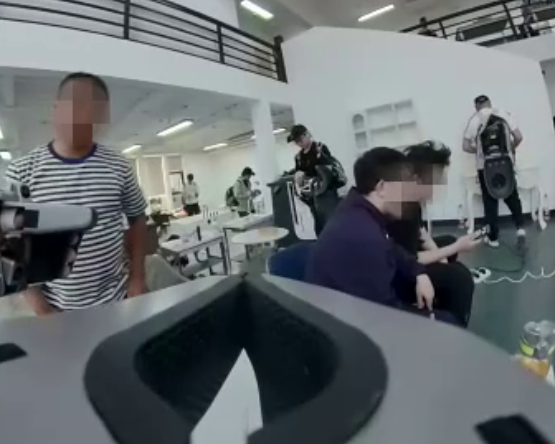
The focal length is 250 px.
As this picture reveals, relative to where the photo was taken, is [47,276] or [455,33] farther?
[455,33]

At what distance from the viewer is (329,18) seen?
18.334 feet

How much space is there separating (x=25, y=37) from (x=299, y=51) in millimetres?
4063

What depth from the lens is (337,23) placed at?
18.751 ft

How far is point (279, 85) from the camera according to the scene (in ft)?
12.780

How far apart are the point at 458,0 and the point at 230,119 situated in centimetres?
746.3

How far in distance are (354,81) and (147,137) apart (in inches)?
186.12

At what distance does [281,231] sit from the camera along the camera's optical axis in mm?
2284

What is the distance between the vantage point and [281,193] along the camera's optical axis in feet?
10.989

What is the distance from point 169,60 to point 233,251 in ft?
9.676

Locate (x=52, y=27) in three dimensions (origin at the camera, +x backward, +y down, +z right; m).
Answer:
(-1.242, -1.629, -2.048)

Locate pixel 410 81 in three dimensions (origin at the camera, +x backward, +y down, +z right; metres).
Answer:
(-2.996, -1.868, 1.966)

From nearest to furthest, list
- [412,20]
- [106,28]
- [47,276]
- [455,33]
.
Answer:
[47,276] < [106,28] < [455,33] < [412,20]

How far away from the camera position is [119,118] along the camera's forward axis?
3614 millimetres

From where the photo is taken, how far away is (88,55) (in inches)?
62.47

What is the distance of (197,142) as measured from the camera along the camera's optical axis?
20.573ft

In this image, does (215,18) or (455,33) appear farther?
(455,33)

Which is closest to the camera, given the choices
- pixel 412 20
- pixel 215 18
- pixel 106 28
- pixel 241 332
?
pixel 241 332

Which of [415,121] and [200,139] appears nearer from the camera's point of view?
[415,121]

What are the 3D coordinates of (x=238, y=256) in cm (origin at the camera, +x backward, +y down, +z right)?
(-386.5, 53.9, -58.1)

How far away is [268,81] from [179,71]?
1.718m

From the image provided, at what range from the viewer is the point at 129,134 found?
469.6 cm

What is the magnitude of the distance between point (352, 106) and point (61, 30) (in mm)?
3893
